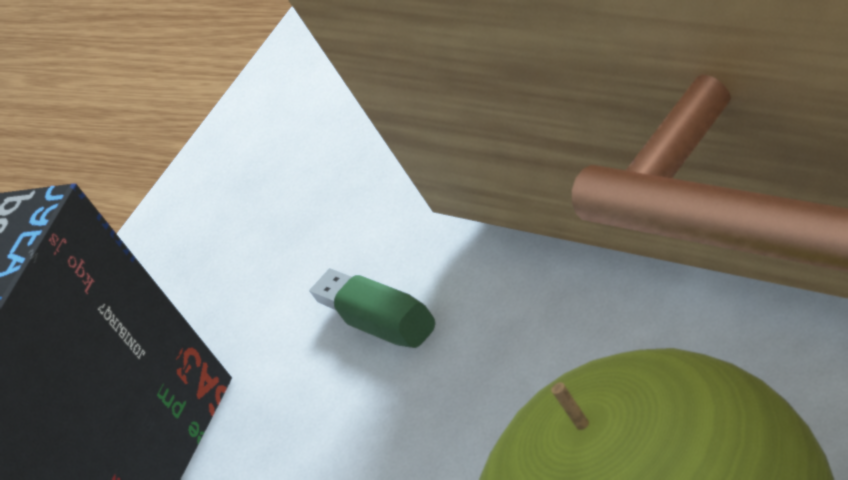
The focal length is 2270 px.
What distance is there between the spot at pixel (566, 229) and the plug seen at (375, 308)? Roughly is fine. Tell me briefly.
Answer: About 5 cm apart.
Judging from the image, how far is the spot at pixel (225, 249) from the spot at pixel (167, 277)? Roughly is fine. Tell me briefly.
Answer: It comes to 2 cm.
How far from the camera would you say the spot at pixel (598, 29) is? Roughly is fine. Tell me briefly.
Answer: Somewhere near 45 cm.
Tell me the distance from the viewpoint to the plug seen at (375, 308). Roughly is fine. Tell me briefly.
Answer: About 55 cm.
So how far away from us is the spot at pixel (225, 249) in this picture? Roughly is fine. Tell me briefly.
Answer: That's 62 cm.
